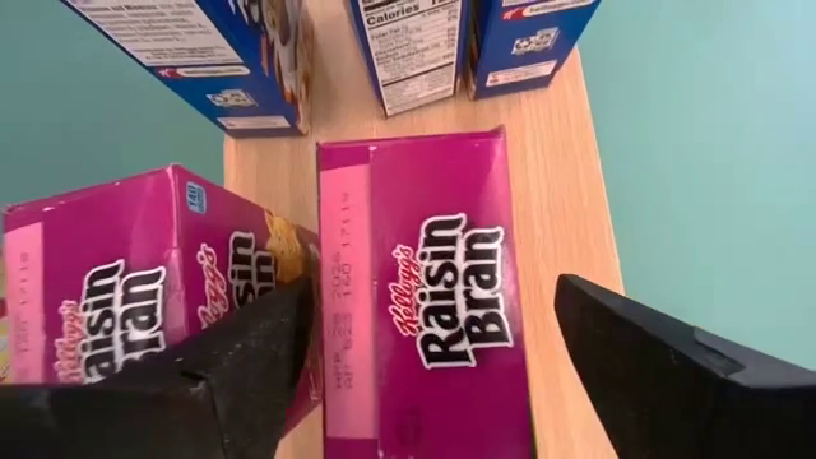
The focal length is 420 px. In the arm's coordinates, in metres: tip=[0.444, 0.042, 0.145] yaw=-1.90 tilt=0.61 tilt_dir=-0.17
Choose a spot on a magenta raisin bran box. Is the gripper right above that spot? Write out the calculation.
Magenta raisin bran box: at (435, 300)
Where the gripper would land: (448, 302)
Error right in the picture: about -0.003 m
Error up in the picture: about -0.001 m
Picture right, in the arm's axes = (cos(yaw), sin(yaw)) = (cos(-1.90), sin(-1.90)) = (-0.323, -0.946)
Picture up, in the arm's axes = (-sin(yaw), cos(yaw)) = (0.946, -0.323)
Move = error right * picture right + error up * picture up = -0.003 * (-0.323, -0.946) + (-0.001) * (0.946, -0.323) = (0.000, 0.003) m
New position = tip + move = (0.444, 0.042) + (0.000, 0.003) = (0.444, 0.045) m
Length of the move = sqrt(0.000^2 + 0.003^2) = 0.003 m
Lined up (within 0.02 m)? 0.003 < 0.02, so yes
